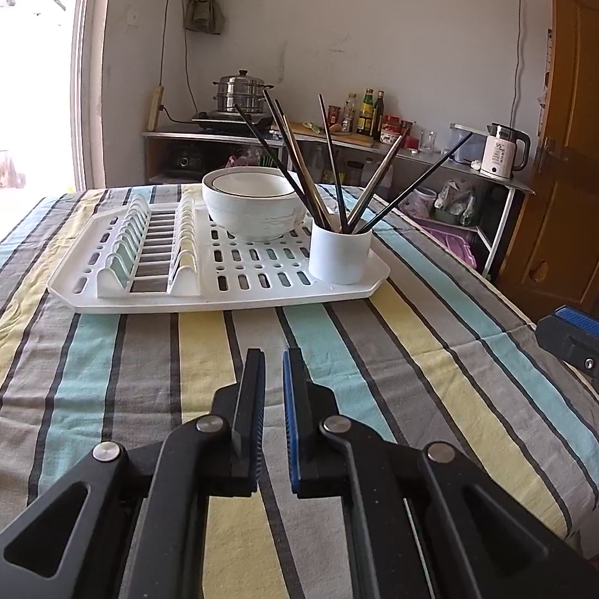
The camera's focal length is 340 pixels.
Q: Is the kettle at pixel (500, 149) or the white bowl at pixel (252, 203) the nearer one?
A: the white bowl
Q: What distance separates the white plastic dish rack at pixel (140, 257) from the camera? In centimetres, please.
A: about 39.3 centimetres
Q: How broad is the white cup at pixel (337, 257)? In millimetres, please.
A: about 65 millimetres
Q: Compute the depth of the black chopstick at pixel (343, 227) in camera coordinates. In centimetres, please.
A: about 36.7 centimetres
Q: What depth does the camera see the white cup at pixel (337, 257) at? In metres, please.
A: about 0.353 metres
